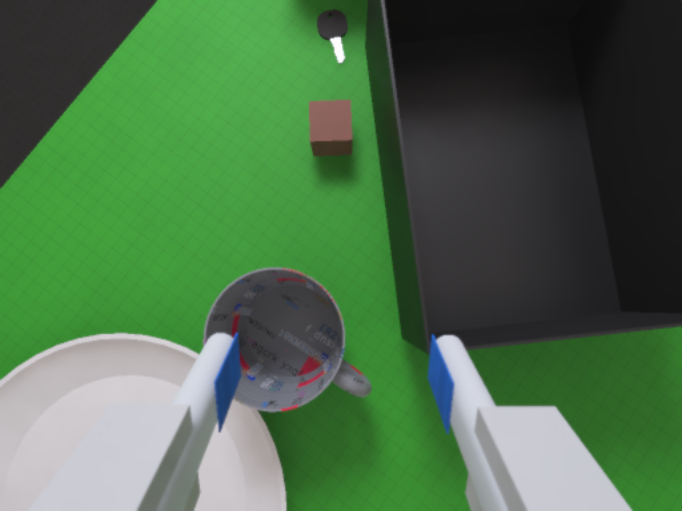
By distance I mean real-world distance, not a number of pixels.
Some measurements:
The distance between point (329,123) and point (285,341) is 17.0 cm.
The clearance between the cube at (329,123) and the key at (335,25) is 4.8 cm.
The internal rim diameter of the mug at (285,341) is 8.2 cm.
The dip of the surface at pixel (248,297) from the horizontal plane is 84 degrees.
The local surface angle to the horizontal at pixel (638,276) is 90 degrees.
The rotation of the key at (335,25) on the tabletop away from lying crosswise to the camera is 79 degrees.
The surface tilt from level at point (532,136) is 0 degrees.
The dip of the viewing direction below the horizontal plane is 83 degrees.
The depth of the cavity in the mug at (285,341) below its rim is 8.0 cm.
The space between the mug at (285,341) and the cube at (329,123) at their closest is 10.2 cm.
